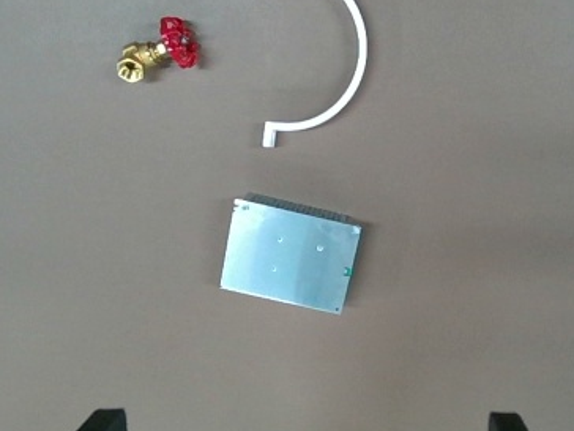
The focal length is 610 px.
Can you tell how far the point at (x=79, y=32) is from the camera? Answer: Roughly 25.0in.
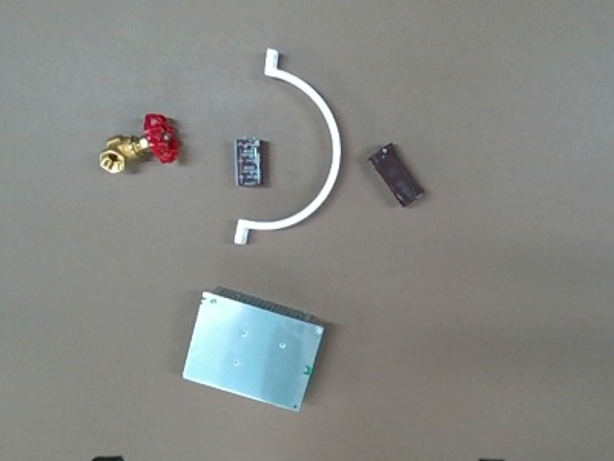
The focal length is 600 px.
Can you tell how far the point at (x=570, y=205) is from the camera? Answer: Roughly 24.0in.
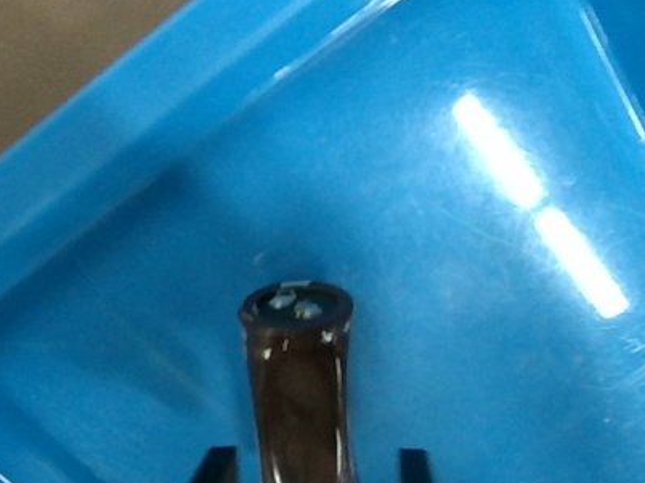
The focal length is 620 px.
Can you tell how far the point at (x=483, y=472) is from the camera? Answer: Roughly 7.9in.
